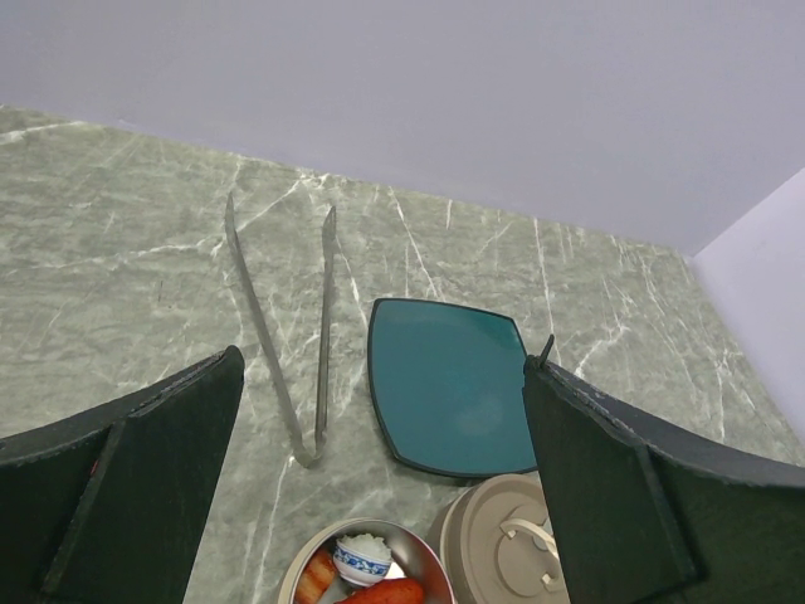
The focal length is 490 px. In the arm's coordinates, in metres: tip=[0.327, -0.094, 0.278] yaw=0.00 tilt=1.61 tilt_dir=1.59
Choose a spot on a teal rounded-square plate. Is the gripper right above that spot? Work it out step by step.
Teal rounded-square plate: pixel (445, 361)
Spot straight below the gripper: (239, 569)
Offset right in the picture ≈ 0.154 m
Offset up in the picture ≈ 0.202 m
Picture right, in the arm's axes = (cos(yaw), sin(yaw)) = (cos(0.00), sin(0.00)) = (1.000, 0.000)
Picture up, in the arm's axes = (-sin(yaw), cos(yaw)) = (0.000, 1.000)
Move = offset right × picture right + offset up × picture up = 0.154 × (1.000, 0.000) + 0.202 × (0.000, 1.000) = (0.154, 0.202) m
Goal = tip + move = (0.327, -0.094) + (0.154, 0.202) = (0.481, 0.108) m
Length of the move = √(0.154² + 0.202²) = 0.254 m
Lined up (within 0.02 m)? 0.254 ≥ 0.02, so no
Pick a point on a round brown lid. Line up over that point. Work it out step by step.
Round brown lid: pixel (501, 563)
Spot straight below the gripper: (239, 569)
Offset right in the picture ≈ 0.166 m
Offset up in the picture ≈ 0.009 m
Picture right, in the arm's axes = (cos(yaw), sin(yaw)) = (cos(0.00), sin(0.00)) = (1.000, 0.000)
Picture up, in the arm's axes = (-sin(yaw), cos(yaw)) = (0.000, 1.000)
Move = offset right × picture right + offset up × picture up = 0.166 × (1.000, 0.000) + 0.009 × (0.000, 1.000) = (0.166, 0.009) m
Goal = tip + move = (0.327, -0.094) + (0.166, 0.009) = (0.493, -0.085) m
Length of the move = √(0.166² + 0.009²) = 0.166 m
Already lined up (within 0.02 m)? 0.166 ≥ 0.02, so no
